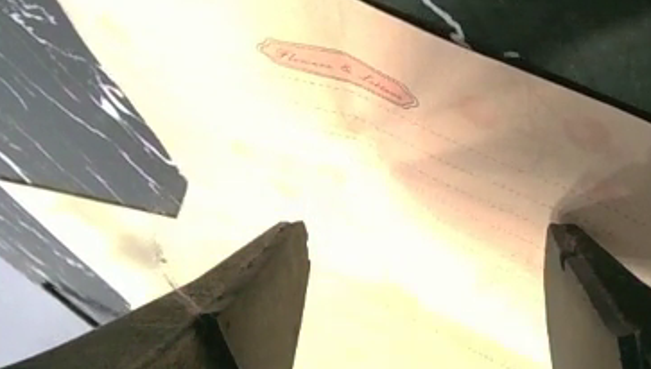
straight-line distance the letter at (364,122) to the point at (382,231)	4.0 centimeters
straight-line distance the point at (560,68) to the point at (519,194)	3.5 centimeters
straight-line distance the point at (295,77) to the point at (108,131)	13.0 centimeters
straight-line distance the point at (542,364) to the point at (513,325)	1.5 centimeters
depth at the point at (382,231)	18.6 centimeters
